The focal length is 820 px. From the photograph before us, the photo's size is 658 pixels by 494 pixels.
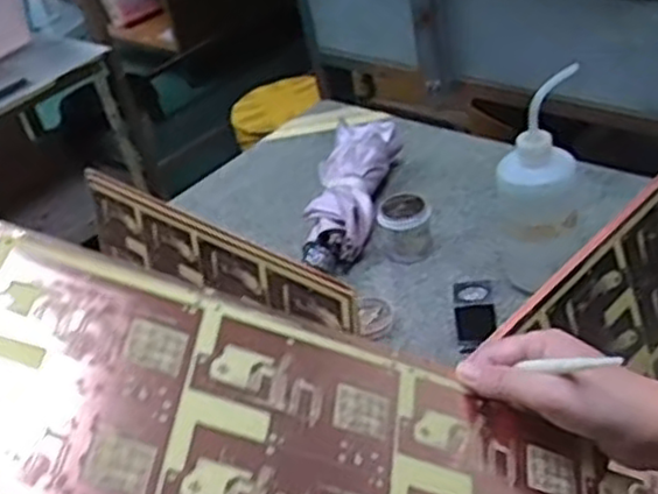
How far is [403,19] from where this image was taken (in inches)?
44.60

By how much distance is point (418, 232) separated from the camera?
925 millimetres

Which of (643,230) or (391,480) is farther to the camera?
(643,230)

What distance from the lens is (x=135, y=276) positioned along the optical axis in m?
0.461

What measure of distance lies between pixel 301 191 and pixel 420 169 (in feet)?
0.531

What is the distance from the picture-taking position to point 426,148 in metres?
1.133

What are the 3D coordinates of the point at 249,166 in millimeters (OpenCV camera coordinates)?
(-119, -120, 1213)

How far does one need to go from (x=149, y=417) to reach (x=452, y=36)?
850 mm

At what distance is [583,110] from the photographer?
103.5cm

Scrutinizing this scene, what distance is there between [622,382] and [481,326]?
330 mm

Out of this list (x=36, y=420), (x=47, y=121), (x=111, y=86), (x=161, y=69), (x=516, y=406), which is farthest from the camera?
(x=161, y=69)

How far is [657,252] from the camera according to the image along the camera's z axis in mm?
843

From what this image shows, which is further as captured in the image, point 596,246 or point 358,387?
point 596,246

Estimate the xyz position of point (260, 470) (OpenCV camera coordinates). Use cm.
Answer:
(-3.5, 11.6, 42.0)

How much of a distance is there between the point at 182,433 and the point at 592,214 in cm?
62.1

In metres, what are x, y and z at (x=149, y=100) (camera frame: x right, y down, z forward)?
(-0.529, -0.433, 2.401)

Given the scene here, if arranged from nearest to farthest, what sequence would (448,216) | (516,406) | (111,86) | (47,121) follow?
(516,406) < (448,216) < (111,86) < (47,121)

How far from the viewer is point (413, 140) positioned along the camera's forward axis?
1143mm

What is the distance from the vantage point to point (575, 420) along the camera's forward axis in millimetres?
469

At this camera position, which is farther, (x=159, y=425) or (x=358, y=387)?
(x=358, y=387)

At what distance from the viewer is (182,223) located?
37.41 inches

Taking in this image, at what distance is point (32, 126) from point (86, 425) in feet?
6.847

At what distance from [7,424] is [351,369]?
0.194 metres
